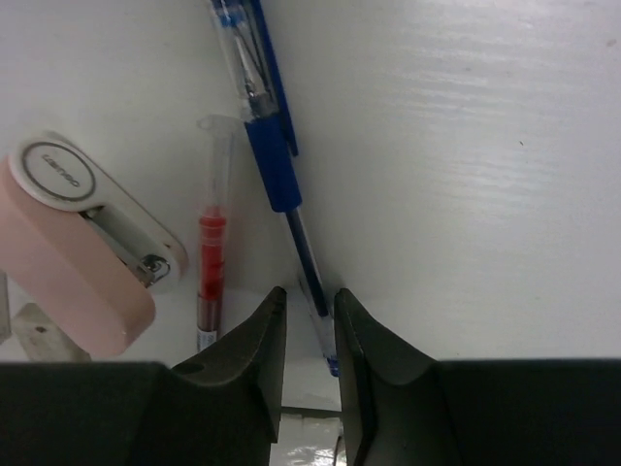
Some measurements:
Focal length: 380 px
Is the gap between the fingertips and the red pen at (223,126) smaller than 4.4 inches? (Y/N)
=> Y
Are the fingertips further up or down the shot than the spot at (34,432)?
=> up
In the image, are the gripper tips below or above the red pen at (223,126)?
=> below
